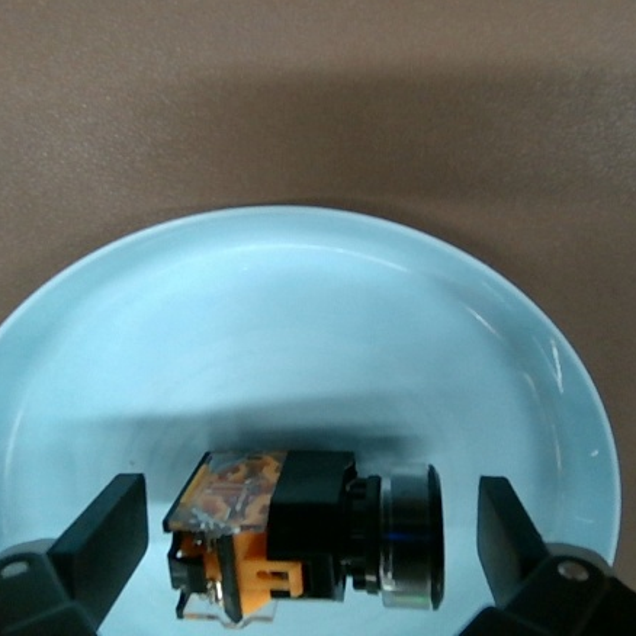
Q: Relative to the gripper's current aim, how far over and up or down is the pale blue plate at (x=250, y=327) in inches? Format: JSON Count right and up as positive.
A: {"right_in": -1, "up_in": 2}
